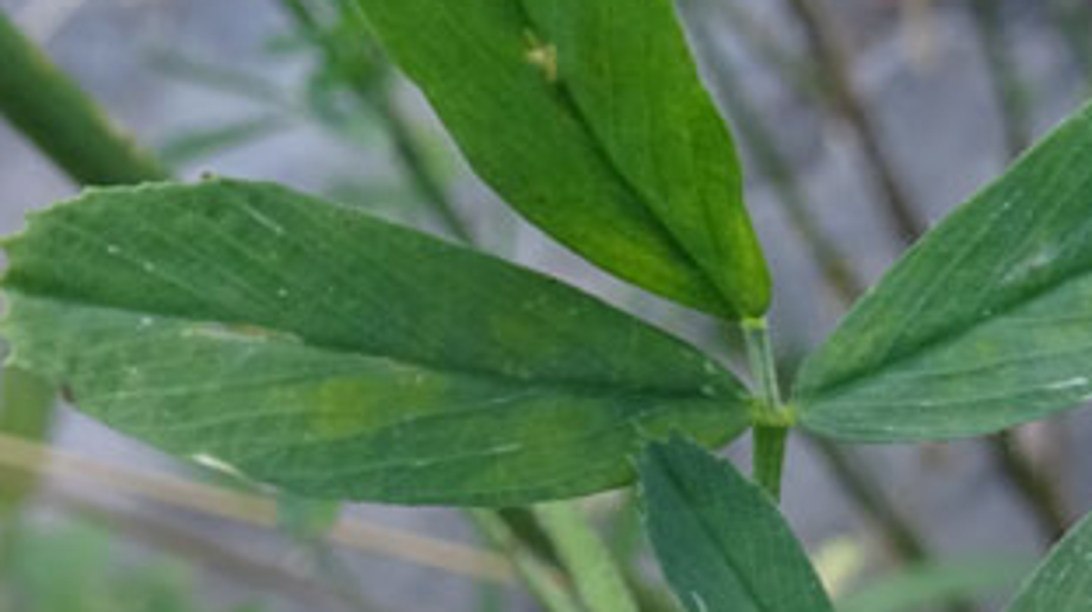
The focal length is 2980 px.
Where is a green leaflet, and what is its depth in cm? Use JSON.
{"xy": [344, 351], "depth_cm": 8.7}
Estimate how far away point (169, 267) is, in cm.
8.4
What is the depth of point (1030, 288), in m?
0.087
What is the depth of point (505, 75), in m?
0.084
